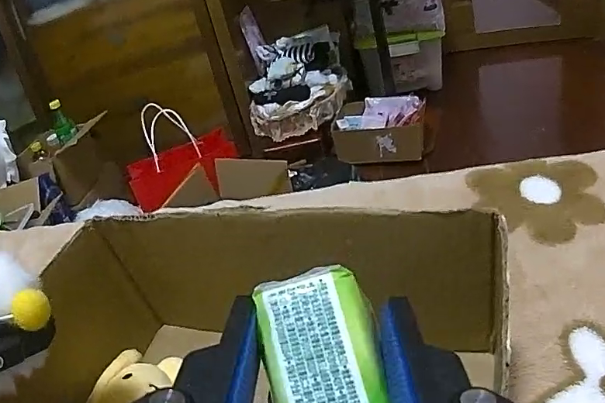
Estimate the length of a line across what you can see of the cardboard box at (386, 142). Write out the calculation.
Actual span ≈ 23.3 cm
Endpoints: (334, 147), (423, 139)
Apparent span = √((423 - 334)² + (147 - 139)²) = 89 px
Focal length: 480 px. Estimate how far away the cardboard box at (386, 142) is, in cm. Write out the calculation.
Distance from the camera = focal length · actual span / apparent span = 480 · 23.3 / 89 = 125.7 cm
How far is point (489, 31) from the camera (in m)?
1.833
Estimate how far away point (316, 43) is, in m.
1.386
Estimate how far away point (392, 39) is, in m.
1.432
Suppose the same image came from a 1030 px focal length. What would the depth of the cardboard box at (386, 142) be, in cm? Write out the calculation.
Distance from the camera = focal length · actual span / apparent span = 1030 · 23.3 / 89 = 269.7 cm
